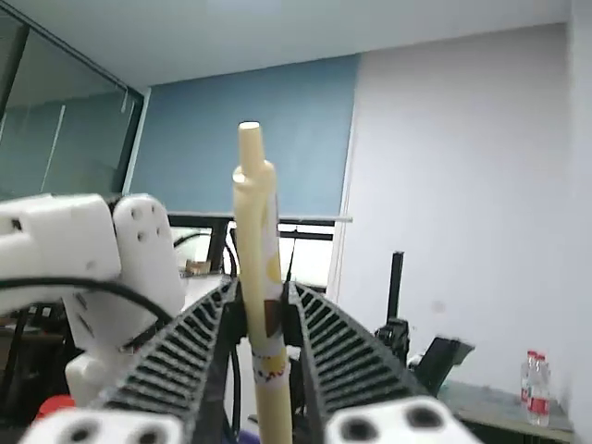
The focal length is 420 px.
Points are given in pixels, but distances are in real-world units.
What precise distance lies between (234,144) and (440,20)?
129.7 centimetres

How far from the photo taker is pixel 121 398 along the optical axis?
0.081 m

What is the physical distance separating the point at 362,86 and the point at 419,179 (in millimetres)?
641

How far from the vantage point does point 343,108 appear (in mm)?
2283

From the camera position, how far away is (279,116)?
96.91 inches

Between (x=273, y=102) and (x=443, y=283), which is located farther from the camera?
(x=273, y=102)

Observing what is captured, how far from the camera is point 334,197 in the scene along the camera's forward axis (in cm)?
216.1

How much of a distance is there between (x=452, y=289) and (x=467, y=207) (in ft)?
1.213

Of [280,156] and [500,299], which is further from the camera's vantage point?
[280,156]

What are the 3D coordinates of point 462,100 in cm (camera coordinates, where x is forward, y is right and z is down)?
(199.9, 81.9, -55.7)

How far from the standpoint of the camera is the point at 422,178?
6.509 ft

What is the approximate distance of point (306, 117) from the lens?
2.376m

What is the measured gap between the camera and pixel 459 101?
2.004 m

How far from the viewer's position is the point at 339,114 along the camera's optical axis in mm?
2282

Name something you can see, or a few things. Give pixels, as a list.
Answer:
- pen [254,185]

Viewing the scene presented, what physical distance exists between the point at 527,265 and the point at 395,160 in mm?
746

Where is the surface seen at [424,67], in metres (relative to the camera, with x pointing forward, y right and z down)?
(2.139, 0.679, -0.765)

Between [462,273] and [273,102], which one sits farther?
[273,102]
